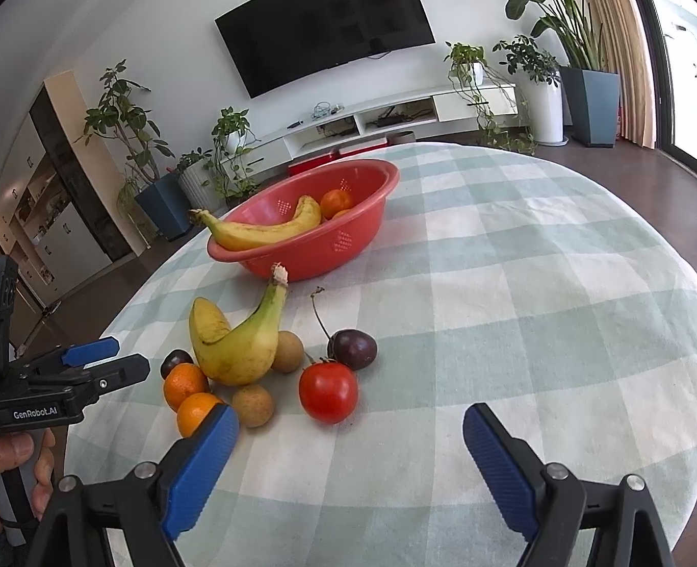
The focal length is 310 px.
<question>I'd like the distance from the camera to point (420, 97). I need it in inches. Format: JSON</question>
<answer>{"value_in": 63.3}</answer>
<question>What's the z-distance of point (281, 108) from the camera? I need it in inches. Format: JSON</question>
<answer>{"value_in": 81.0}</answer>
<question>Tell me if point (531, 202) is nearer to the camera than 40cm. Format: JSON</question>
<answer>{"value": true}</answer>
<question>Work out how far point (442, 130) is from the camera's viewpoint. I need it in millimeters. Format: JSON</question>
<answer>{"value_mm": 2001}</answer>
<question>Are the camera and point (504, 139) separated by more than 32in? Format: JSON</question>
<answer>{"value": true}</answer>
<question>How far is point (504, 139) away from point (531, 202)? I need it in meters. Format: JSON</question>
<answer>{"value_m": 1.701}</answer>
